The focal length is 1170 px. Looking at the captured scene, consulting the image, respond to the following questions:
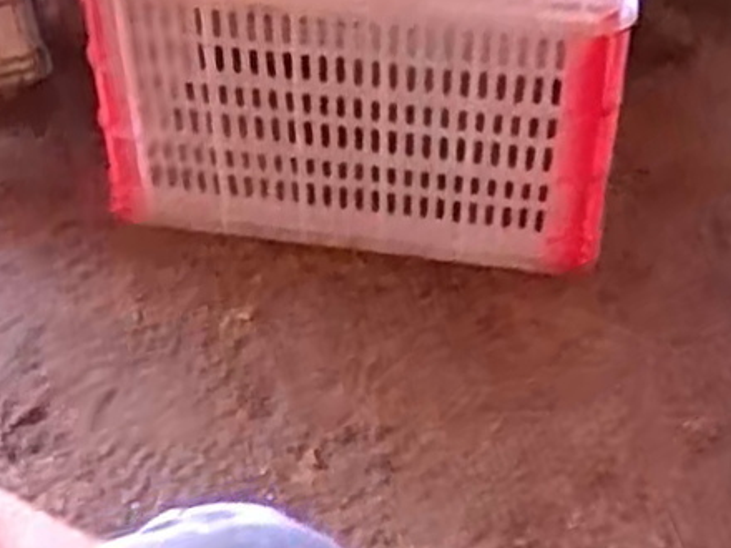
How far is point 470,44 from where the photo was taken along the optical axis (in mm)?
1021

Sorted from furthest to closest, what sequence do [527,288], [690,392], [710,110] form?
[710,110], [527,288], [690,392]

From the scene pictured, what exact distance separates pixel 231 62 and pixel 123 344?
0.288 m

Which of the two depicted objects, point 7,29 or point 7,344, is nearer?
point 7,344

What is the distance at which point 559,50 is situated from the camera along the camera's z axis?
1.004 m

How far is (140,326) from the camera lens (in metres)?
1.118

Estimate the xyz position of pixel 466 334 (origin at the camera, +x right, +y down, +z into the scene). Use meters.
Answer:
(0.093, 0.056, 1.090)

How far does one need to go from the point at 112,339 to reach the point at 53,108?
354 mm

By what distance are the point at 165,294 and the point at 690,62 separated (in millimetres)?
685

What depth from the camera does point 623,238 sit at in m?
1.176

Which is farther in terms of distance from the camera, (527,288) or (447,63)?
(527,288)

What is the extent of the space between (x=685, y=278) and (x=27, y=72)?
77.8 cm

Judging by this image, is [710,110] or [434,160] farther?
[710,110]

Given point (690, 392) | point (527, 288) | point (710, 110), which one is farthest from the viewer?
point (710, 110)

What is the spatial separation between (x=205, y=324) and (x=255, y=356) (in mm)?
72

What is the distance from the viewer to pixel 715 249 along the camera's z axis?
116.7 cm

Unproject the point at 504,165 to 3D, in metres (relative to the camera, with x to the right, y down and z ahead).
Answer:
(0.130, -0.102, 1.092)

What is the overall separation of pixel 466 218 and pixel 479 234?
0.024 m

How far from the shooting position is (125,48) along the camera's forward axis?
3.601 feet

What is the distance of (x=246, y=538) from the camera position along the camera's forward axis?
1.225 ft

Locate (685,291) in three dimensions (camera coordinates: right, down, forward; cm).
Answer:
(30.7, 1.6, 112.6)

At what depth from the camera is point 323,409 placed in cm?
102.8

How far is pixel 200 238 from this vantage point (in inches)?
46.41
